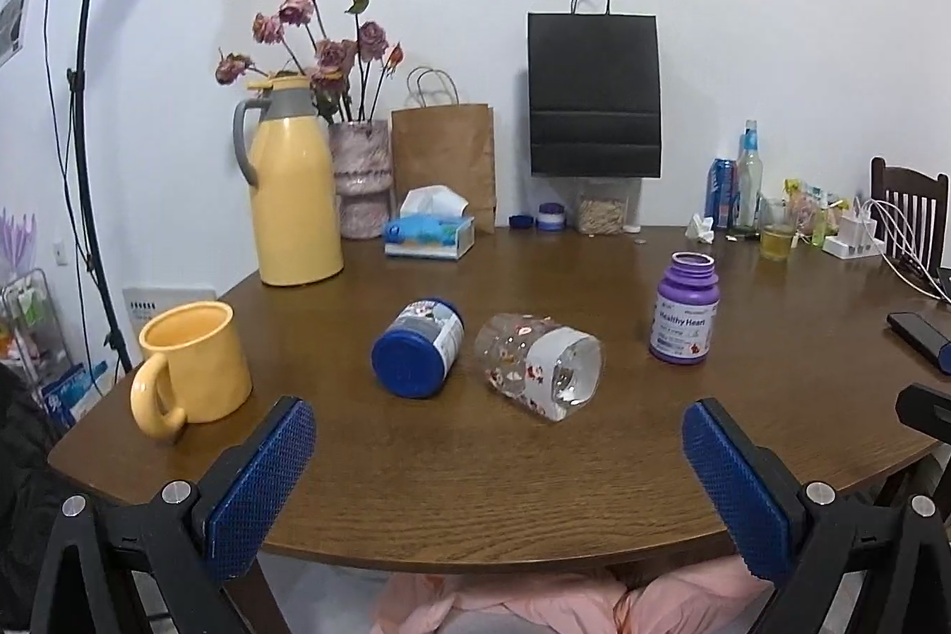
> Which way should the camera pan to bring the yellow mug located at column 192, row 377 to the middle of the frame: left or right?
left
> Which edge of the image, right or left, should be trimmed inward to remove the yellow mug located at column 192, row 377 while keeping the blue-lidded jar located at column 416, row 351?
left
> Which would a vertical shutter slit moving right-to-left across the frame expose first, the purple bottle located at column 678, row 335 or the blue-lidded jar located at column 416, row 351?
the purple bottle
